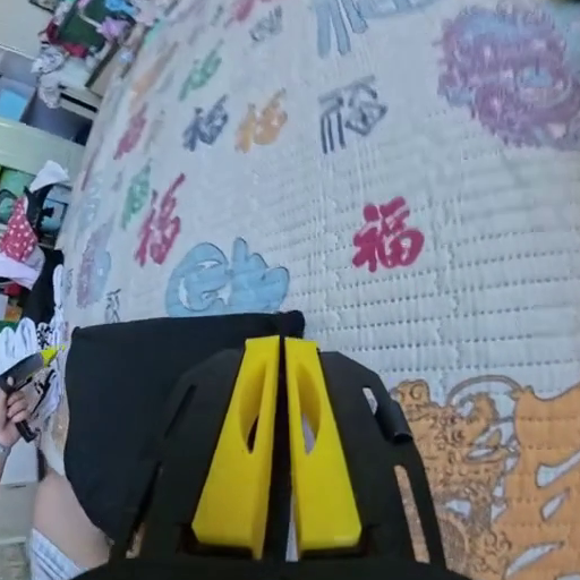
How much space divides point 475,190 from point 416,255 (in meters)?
0.05

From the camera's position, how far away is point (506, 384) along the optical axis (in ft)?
0.40

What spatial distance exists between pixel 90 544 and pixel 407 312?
23.37 inches

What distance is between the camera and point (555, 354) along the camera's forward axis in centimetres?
11.4

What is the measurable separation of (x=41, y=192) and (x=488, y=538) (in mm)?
1499

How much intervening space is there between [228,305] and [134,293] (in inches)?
6.90

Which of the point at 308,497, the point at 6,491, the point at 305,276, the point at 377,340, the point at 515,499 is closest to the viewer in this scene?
the point at 308,497

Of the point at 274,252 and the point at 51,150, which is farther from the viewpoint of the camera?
the point at 51,150

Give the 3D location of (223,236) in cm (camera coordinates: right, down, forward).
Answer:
(-5.6, -4.7, 27.0)

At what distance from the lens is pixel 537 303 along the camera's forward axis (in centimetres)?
12.4

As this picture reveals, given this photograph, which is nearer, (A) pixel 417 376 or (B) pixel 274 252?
(A) pixel 417 376

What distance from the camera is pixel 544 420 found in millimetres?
109

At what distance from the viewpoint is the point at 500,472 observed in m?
0.11

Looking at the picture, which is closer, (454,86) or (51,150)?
(454,86)

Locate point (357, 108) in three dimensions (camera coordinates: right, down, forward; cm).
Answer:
(4.9, -13.4, 21.4)

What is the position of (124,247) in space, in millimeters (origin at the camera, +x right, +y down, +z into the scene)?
(-230, -66, 411)

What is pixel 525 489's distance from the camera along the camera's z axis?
104 mm

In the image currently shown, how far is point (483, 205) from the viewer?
15.0 centimetres

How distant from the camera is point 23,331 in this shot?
0.53m

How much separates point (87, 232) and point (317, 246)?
0.56m

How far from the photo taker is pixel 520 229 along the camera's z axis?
13.6 cm

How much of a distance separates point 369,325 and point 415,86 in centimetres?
16.6

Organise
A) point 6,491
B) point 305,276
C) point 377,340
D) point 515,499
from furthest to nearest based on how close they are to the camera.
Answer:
point 6,491
point 305,276
point 377,340
point 515,499
